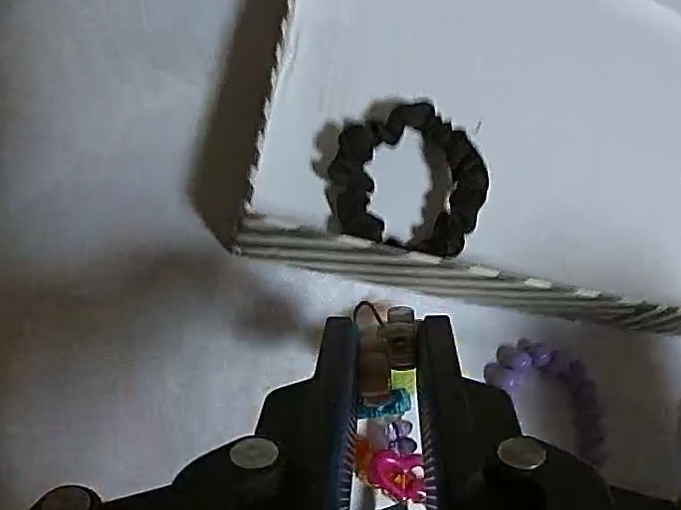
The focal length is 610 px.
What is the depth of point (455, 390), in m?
0.096
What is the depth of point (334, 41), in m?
0.255
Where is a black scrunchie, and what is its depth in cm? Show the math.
Location: (348, 172)
Edge pixels: (337, 154), (487, 192)
Apparent span = √((487 − 337)² + (192 − 154)²) = 155 px
True span ≈ 5.8 cm
Distance from the camera = focal length × true span ÷ apparent span = 610 × 5.8 ÷ 155 = 22.8 cm
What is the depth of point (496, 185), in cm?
25.3
